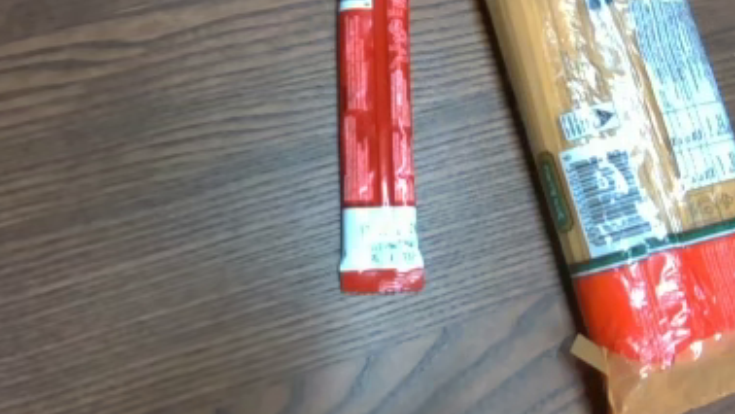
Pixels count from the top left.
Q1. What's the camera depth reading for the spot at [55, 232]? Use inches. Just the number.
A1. 9.7

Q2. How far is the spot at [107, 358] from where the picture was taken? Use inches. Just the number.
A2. 9.5

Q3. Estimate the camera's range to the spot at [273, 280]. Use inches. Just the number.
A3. 9.9

